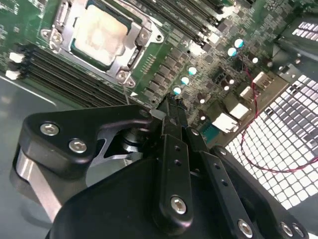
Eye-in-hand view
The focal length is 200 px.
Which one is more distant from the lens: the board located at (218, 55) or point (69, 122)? board located at (218, 55)
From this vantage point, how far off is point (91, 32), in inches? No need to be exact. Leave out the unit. 7
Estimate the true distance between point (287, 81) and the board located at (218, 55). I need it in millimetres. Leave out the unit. 66
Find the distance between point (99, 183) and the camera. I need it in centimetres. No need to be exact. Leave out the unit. 7
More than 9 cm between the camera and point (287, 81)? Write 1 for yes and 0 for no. 1
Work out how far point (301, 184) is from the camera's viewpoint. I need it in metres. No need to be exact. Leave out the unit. 0.13
